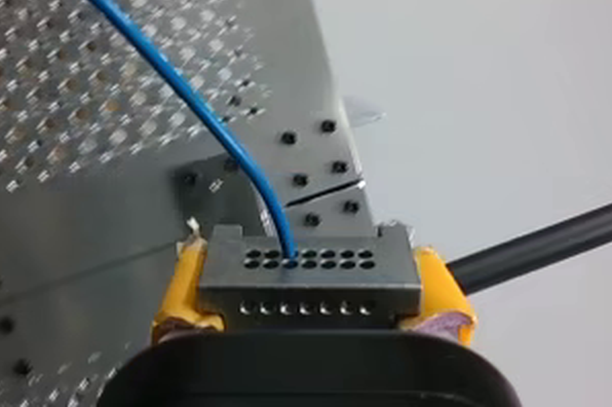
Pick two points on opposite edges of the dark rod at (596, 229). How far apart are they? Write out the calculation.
True size ~ 2.6 cm
Opposite edges: (590, 212), (601, 243)
Size in pixels = sqrt((601 - 590)**2 + (243 - 212)**2) = 33 px
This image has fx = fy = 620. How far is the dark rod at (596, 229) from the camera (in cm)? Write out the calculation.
Distance = focal length * true size / size in pixels = 620 * 2.6 / 33 = 48.8 cm
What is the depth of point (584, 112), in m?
0.51
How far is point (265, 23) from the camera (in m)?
0.42
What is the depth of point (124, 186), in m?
0.41
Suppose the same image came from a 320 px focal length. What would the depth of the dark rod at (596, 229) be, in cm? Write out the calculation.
Distance = focal length * true size / size in pixels = 320 * 2.6 / 33 = 25.2 cm
